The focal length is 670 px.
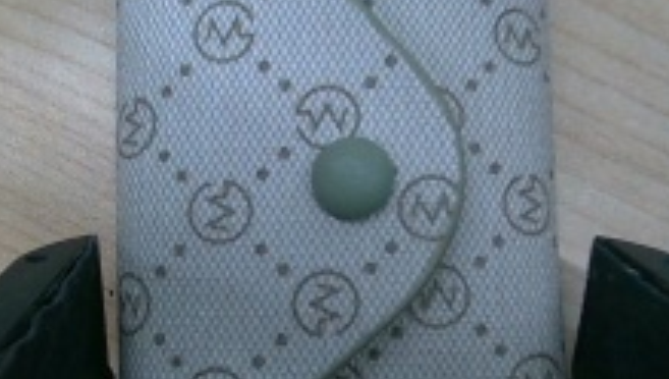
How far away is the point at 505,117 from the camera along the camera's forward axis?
8.3cm

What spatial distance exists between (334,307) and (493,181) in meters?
0.025

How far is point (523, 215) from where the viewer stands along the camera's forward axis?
8.1 cm

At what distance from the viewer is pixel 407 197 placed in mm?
74

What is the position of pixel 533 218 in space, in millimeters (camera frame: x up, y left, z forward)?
(-4, -23, 81)

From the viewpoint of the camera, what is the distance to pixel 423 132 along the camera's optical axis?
75 mm

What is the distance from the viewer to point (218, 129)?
0.076 m

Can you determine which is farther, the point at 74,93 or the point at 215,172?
the point at 74,93

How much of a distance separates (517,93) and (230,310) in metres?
0.044

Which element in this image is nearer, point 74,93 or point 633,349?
point 633,349

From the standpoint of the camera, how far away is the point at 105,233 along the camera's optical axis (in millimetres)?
110

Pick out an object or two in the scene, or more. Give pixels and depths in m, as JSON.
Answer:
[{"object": "grey pouch", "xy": [337, 172], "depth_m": 0.072}]

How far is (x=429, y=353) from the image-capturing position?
0.249 ft

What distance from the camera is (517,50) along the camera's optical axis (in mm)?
85

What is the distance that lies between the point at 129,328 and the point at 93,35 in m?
0.061

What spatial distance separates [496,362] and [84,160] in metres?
0.075

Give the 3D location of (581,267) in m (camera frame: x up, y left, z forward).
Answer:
(-0.013, -0.040, 0.112)
